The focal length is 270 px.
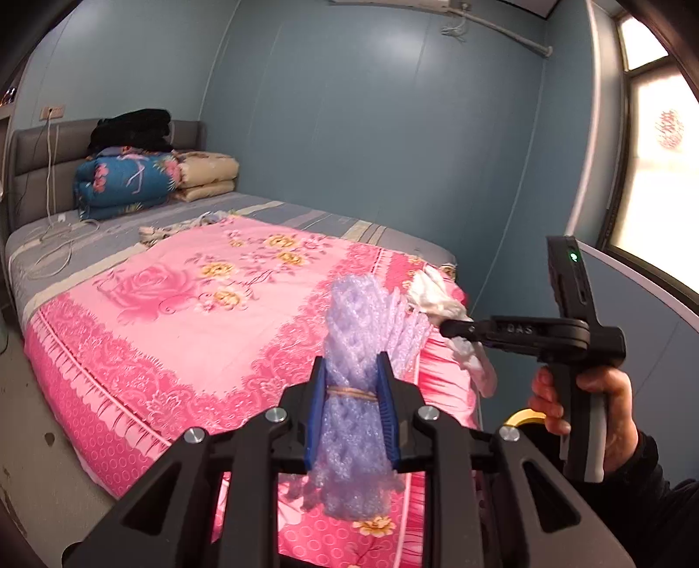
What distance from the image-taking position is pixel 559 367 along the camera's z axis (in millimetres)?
171

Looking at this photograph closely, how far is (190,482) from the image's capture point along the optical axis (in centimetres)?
4.6

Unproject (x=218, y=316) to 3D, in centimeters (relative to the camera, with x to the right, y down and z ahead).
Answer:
(-30.8, 4.3, 57.9)

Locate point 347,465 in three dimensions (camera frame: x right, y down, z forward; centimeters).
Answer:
(-0.1, 6.0, 8.3)

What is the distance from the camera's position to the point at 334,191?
181.1cm

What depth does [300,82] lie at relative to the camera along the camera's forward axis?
151.5cm

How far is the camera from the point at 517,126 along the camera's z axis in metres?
1.246

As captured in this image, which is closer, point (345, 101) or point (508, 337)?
point (508, 337)

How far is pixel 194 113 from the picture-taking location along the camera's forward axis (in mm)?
1737

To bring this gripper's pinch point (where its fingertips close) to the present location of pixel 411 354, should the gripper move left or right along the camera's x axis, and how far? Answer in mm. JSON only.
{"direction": "right", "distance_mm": 33}

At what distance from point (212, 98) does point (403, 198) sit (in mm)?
1985

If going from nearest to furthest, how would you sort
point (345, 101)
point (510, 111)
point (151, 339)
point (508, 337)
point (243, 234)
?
point (508, 337)
point (151, 339)
point (243, 234)
point (510, 111)
point (345, 101)

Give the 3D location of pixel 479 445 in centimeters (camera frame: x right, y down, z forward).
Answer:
(4.0, 4.5, 6.7)

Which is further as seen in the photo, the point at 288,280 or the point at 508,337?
the point at 288,280

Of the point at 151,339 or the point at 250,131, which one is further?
the point at 250,131

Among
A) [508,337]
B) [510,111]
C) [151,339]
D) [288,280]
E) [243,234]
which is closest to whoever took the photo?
[508,337]

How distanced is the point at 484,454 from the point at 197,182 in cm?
194.4

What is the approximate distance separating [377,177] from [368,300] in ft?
5.775

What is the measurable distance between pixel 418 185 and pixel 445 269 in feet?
2.607

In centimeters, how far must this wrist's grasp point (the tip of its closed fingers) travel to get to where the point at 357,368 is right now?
2.0

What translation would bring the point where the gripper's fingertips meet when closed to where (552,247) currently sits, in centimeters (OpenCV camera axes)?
(17.5, -7.8, 5.0)

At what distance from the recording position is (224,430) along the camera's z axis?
0.334 m

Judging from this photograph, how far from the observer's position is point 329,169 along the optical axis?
1.755 m

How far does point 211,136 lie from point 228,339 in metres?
2.280

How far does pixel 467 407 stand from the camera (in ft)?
1.607

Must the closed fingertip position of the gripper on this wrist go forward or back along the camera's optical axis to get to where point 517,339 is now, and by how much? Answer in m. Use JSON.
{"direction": "forward", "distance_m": 0.045}

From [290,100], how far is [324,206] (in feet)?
2.990
